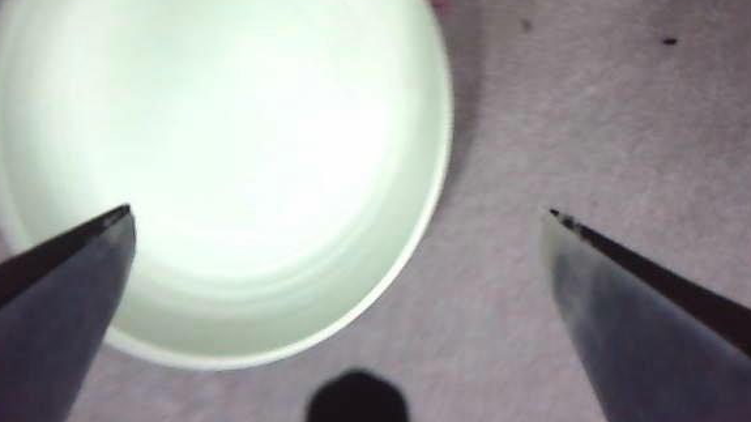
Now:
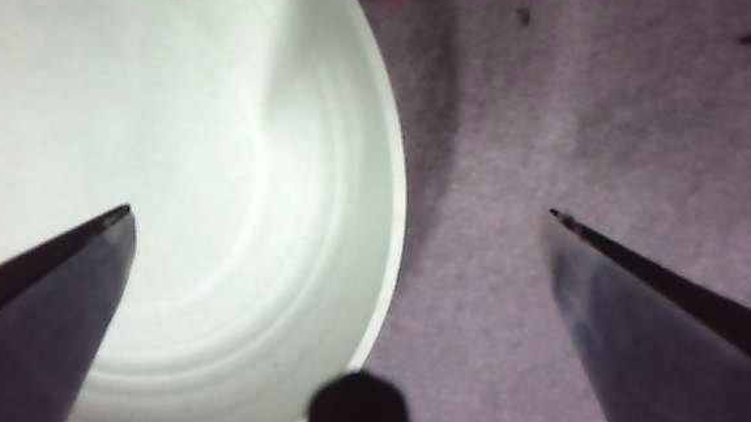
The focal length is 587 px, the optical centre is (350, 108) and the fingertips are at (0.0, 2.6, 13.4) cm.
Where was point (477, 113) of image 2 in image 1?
[494, 88]
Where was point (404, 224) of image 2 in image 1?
[445, 167]
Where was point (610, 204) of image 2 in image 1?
[583, 152]
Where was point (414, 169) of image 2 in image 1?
[455, 129]
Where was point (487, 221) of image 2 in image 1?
[499, 165]
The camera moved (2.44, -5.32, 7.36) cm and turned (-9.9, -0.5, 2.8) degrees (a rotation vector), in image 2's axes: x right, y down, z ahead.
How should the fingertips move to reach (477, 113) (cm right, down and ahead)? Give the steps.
Match in image 1: (494, 88)
Lens distortion: small
Corrected for the turn = (494, 88) rotated by (9.9, 0.5, -2.8) degrees = (499, -23)
Shift in y = -23 - 113 = -136 px
Pixels from centre = -23 - 108 = -131 px
Depth = (focal length * move down - pixels from centre * move ahead) / shift = (587 * (-5.32) - (-131) * 7.36) / (-136) = (-3122.84 - (-964.16)) / (-136) = -2158.68 / (-136) = 15.9 cm
Right of the camera = (x - centre x) * depth / focal length = (477 - 350) * 15.9 / 587 = 3.4 cm
Down from the camera = (y - centre y) * depth / focal length = (113 - 108) * 15.9 / 587 = 0.1 cm
From the fingertips = (right, down, depth) - fingertips = (3.4, 0.1, 15.9) - (0.0, 2.6, 13.4) = (3.4, -2.5, 2.5) cm
Between the fingers? no
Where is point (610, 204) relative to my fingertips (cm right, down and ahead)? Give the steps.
Match in image 1: (583, 152)
Lens distortion: small
Corrected for the turn = (583, 152) rotated by (9.9, 0.5, -2.8) degrees = (589, 39)
Shift in y = 39 - 204 = -165 px
Pixels from centre = 39 - 108 = -69 px
Depth = (focal length * move down - pixels from centre * move ahead) / shift = (587 * (-5.32) - (-69) * 7.36) / (-165) = (-3122.84 - (-507.84)) / (-165) = -2615 / (-165) = 15.8 cm
Right of the camera = (x - centre x) * depth / focal length = (610 - 350) * 15.8 / 587 = 7.0 cm
Down from the camera = (y - centre y) * depth / focal length = (204 - 108) * 15.8 / 587 = 2.6 cm
From the fingertips = (right, down, depth) - fingertips = (7.0, 2.6, 15.8) - (0.0, 2.6, 13.4) = (7.0, 0.0, 2.4) cm
Between the fingers? no
